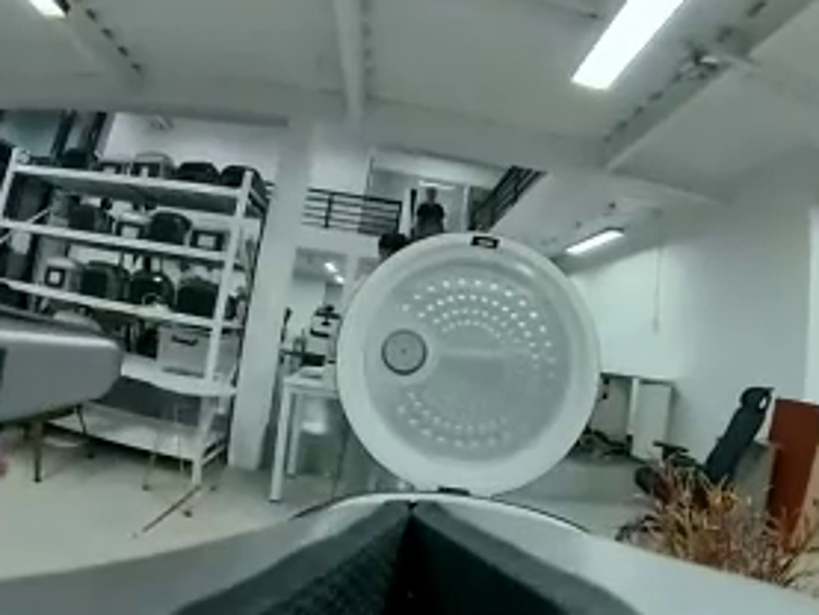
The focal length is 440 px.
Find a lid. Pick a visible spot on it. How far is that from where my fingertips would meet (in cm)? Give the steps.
Where the fingertips would meet: pixel (393, 495), depth ≈ 10.7 cm
Lid: pixel (465, 368), depth ≈ 44.6 cm
Ahead = object depth - fingertip depth = 44.6 - 10.7 = 33.9 cm
Right of the fingertips ≈ 5.2 cm
Down from the fingertips ≈ 3.1 cm
Straight-line distance = sqrt(ahead^2 + right^2 + down^2) = sqrt(33.9^2 + 5.2^2 + 3.1^2) = 34.4 cm
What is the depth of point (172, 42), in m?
2.657
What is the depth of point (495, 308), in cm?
45.5
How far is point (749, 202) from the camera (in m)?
3.122
